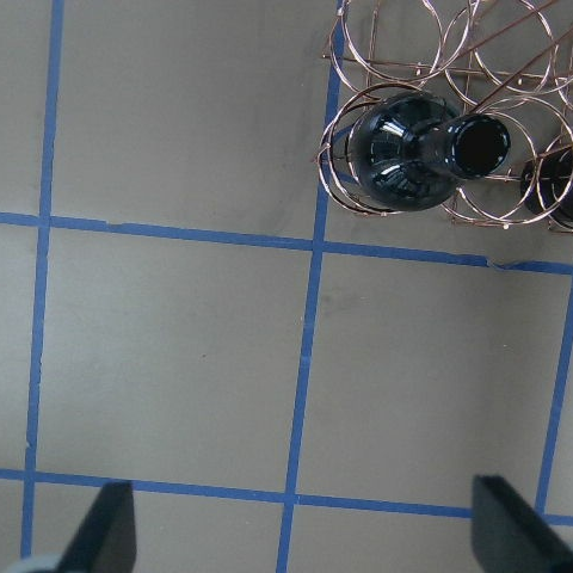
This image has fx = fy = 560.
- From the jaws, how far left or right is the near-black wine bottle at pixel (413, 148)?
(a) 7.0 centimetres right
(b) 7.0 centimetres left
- (a)
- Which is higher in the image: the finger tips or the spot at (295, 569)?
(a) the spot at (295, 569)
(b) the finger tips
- (b)
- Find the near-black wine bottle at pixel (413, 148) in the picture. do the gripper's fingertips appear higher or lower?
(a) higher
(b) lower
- (b)
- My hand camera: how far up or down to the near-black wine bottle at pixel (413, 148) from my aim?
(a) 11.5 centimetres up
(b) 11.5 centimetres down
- (a)
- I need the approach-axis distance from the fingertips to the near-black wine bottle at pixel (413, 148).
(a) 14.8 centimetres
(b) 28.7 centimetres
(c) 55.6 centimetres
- (a)
